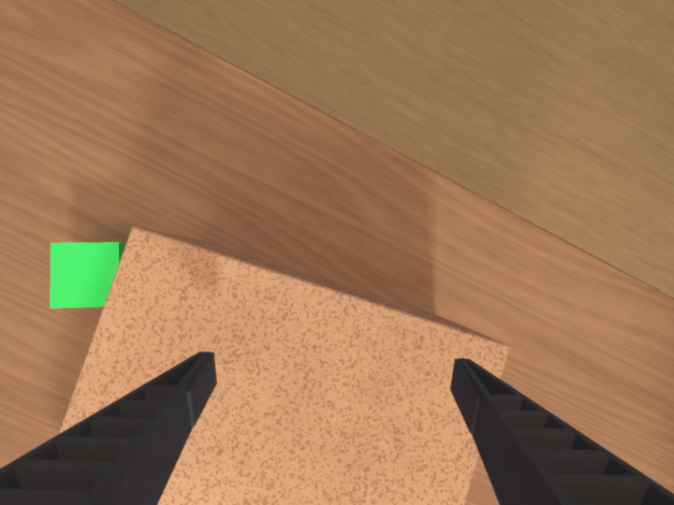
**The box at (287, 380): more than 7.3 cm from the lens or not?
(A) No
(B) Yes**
(B)

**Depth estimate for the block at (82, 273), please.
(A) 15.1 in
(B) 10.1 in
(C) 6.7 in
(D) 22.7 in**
(C)

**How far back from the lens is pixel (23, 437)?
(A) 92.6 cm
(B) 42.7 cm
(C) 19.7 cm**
(C)

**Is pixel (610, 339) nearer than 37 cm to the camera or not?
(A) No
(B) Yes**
(B)

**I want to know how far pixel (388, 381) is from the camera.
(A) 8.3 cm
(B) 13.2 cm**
(B)

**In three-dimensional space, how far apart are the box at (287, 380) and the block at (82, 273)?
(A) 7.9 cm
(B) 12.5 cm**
(B)

